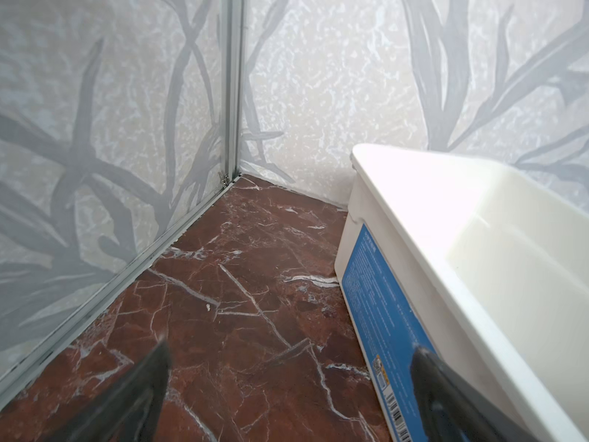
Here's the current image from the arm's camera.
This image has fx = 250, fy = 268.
Distance of point 396,396 from the lens (mm)? A rough figure will do.
About 222 mm.

depth check: point 410,131 beyond point 77,410? Reply YES or NO.
YES.

How much extra depth does point 318,218 have over point 166,122 (mm)? A rough figure will do.
About 102 mm.

Distance between point 478,423 and point 396,396 please
I need it in mm. A rough figure will do.
About 193 mm.

what is the distance from camera to point 288,146 minus the distance to point 478,423
I need it in mm. A rough figure will do.
About 451 mm.

Estimate, in the real 3D scene, the distance from point 166,122 to point 410,131. I need it in mm. A rough figure will do.
About 398 mm.

